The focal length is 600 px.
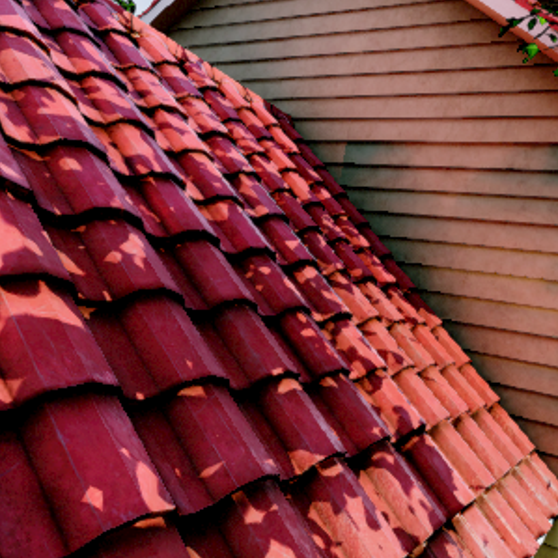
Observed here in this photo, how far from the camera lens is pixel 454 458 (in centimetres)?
369

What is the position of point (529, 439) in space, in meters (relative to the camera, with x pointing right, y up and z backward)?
(2.22, -1.41, -5.19)

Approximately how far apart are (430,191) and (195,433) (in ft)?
14.7

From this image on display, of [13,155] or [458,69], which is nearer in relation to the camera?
[13,155]

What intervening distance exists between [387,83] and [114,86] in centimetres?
362

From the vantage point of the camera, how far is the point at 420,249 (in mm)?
5915

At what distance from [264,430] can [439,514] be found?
107cm

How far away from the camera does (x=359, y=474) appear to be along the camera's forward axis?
2805mm

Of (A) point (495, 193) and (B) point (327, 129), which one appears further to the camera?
(B) point (327, 129)

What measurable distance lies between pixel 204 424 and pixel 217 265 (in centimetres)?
102

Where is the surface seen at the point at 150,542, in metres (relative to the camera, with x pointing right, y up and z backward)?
(-0.33, -0.69, -1.60)

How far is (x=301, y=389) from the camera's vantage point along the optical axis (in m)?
2.78

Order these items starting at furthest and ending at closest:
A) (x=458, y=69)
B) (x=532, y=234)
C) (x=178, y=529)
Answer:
(x=458, y=69)
(x=532, y=234)
(x=178, y=529)

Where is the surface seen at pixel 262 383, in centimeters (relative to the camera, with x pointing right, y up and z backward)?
(-7, -45, -261)

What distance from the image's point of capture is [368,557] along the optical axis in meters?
2.28

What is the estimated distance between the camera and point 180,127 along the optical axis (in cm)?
390

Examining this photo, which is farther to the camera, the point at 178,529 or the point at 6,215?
the point at 6,215

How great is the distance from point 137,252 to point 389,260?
12.1 feet

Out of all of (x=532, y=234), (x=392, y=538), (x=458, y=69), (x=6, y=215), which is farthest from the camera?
(x=458, y=69)

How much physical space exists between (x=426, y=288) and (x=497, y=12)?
2.69 meters

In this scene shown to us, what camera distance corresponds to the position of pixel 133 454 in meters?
1.76

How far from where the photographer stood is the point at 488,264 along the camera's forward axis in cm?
553

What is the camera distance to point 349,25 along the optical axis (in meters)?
6.62
